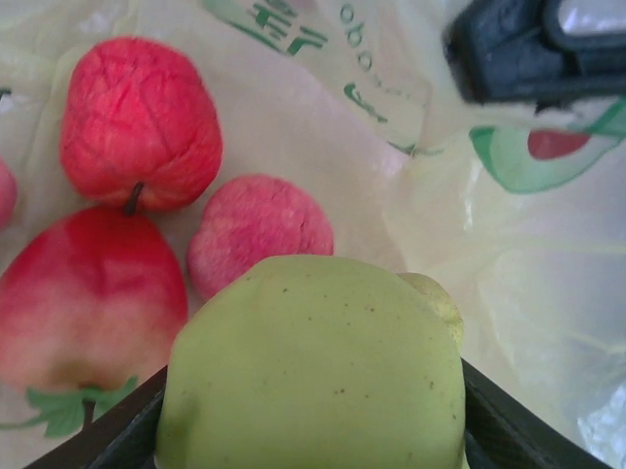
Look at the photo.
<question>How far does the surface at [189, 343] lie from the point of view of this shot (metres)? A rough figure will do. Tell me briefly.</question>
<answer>It's roughly 0.08m from the lens.</answer>
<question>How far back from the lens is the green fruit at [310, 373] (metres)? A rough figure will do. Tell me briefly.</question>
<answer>Estimated at 0.07m.</answer>
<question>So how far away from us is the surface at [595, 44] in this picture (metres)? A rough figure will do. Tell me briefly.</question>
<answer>0.07m, roughly.</answer>
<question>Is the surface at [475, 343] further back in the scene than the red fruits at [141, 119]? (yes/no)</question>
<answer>yes</answer>
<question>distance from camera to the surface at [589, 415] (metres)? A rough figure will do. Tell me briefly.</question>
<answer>Estimated at 0.27m.</answer>
